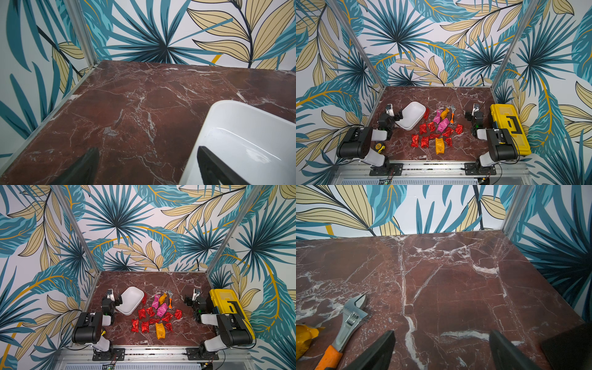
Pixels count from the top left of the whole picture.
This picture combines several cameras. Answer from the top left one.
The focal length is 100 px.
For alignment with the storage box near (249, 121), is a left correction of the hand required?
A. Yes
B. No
B. No
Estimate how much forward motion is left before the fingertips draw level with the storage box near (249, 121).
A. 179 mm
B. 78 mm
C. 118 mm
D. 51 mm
B. 78 mm
